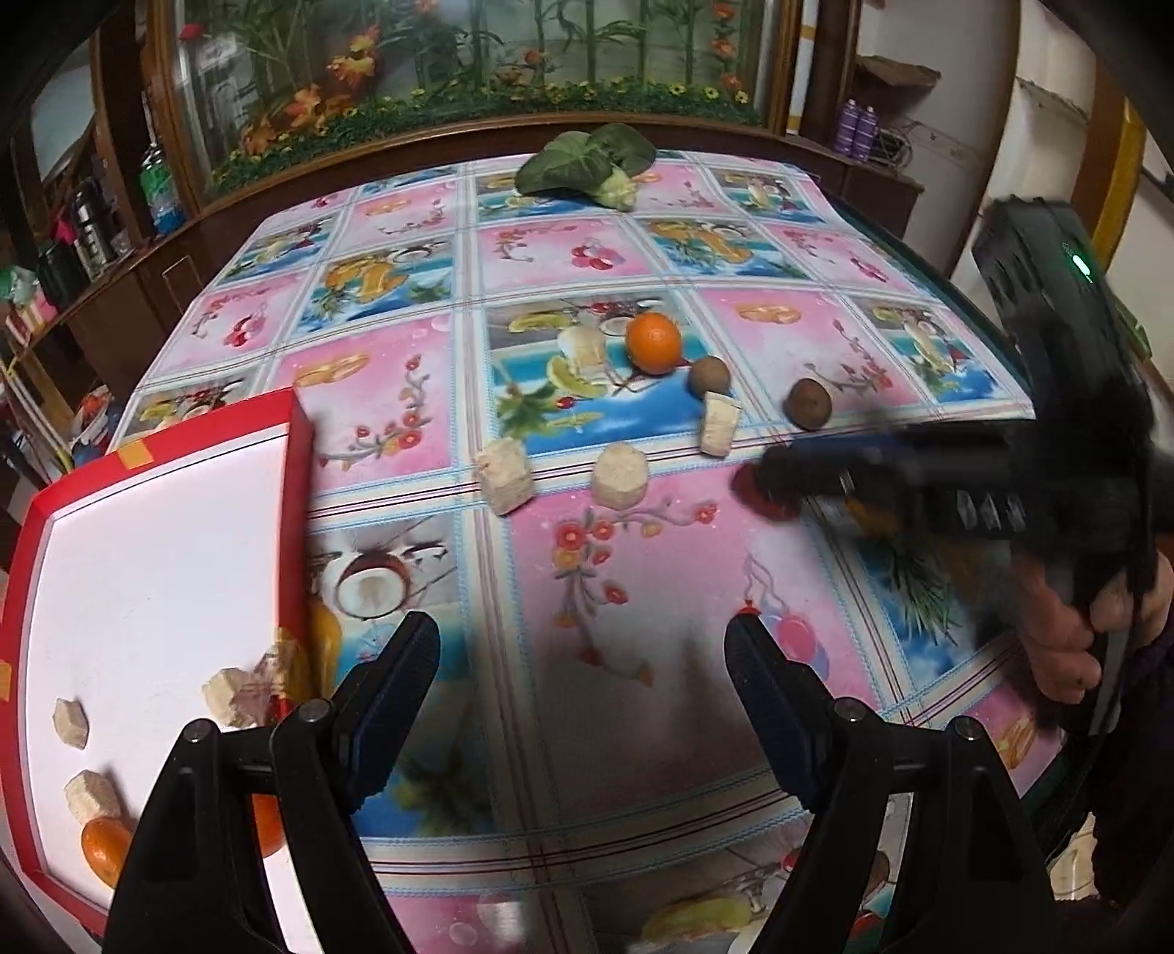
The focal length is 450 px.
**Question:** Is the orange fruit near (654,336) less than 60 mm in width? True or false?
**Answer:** true

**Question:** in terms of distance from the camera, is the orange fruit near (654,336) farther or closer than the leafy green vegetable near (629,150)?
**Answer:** closer

